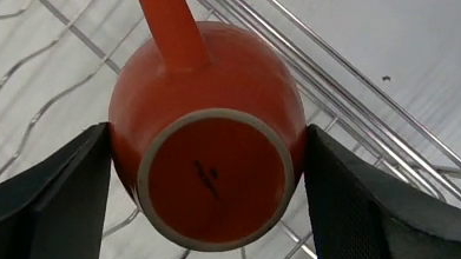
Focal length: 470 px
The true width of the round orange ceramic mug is 5 cm.
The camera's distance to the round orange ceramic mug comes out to 11 cm.
